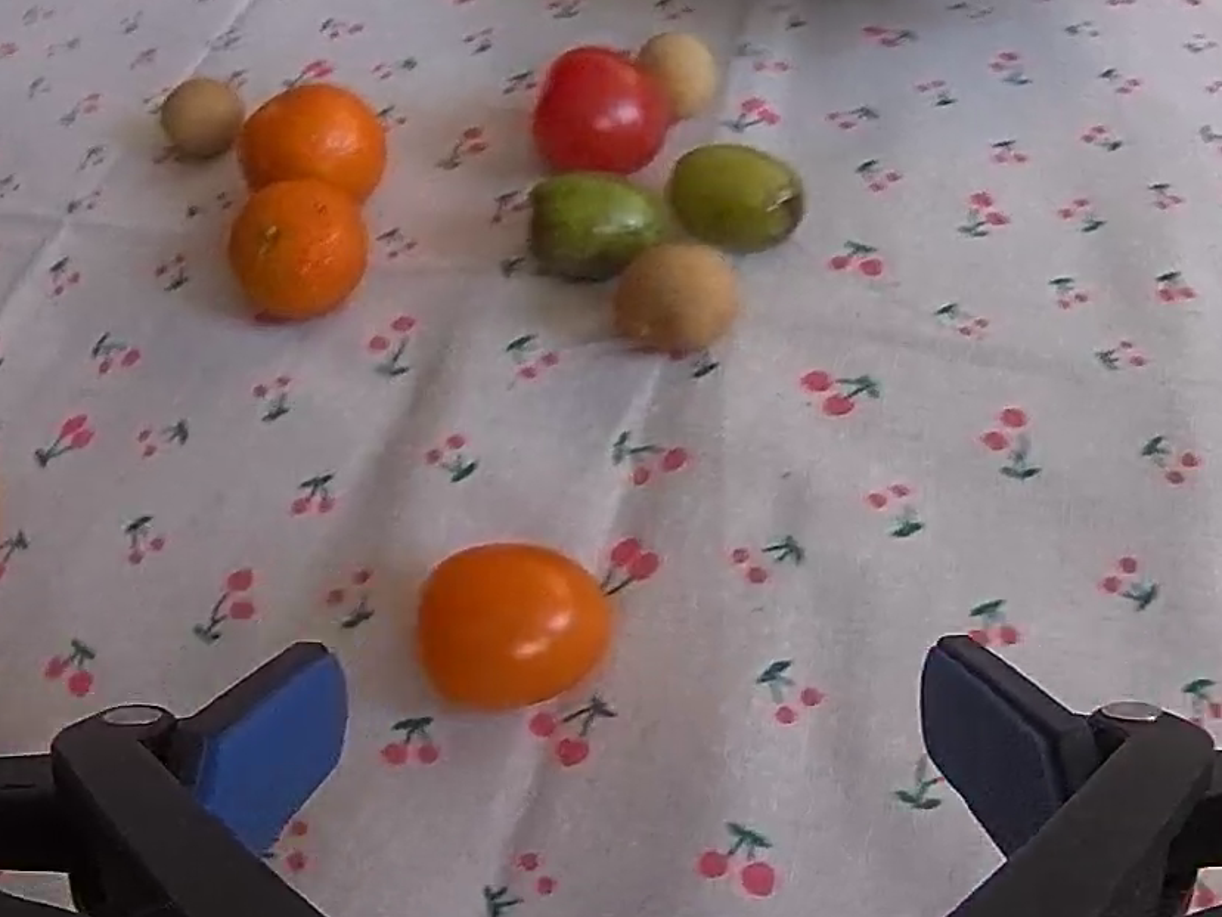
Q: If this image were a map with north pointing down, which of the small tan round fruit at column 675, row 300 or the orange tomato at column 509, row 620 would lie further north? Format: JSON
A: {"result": "the orange tomato"}
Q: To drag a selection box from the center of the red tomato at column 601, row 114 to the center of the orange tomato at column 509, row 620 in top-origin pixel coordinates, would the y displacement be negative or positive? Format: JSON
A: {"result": "positive"}
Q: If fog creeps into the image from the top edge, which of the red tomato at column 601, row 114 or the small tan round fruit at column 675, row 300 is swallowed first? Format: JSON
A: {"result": "the red tomato"}
